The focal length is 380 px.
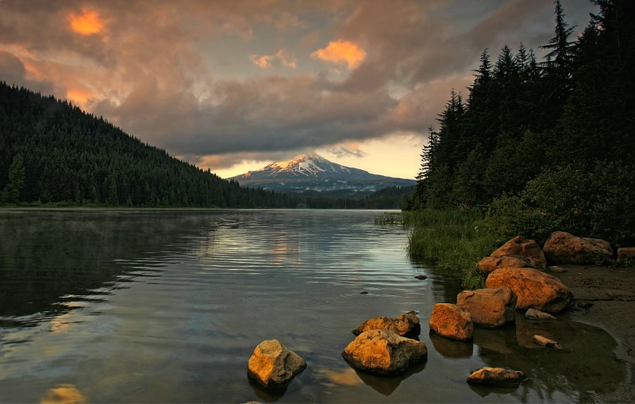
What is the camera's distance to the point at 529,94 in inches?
2115

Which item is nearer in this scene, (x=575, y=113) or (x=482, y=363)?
(x=482, y=363)

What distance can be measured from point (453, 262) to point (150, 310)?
15.8 meters

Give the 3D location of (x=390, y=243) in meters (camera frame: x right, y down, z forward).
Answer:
(6.76, 3.80, 34.69)

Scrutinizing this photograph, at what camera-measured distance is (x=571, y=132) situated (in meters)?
34.0

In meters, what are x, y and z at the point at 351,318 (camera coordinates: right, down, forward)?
(1.02, 3.53, 11.40)

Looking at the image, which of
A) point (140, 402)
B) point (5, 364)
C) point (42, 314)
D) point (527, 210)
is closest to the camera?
point (140, 402)

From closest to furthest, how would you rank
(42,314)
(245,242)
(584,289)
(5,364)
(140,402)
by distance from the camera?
(140,402), (5,364), (42,314), (584,289), (245,242)

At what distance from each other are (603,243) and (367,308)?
13486 millimetres

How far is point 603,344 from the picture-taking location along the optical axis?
895cm

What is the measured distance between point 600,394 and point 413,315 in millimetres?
4442

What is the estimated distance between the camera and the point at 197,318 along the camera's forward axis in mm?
11086

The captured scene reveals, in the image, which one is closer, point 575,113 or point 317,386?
point 317,386

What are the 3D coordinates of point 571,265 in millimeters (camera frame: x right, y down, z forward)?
(12005, 3006, 17844)

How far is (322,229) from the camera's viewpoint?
55.7 metres

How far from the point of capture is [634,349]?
336 inches

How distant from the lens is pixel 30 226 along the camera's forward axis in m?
47.9

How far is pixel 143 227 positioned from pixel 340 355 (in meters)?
49.8

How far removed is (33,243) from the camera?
1164 inches

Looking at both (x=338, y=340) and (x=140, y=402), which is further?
(x=338, y=340)

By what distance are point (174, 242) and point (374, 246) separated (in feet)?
58.0

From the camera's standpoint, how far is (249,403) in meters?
6.02

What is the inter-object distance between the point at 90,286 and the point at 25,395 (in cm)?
961
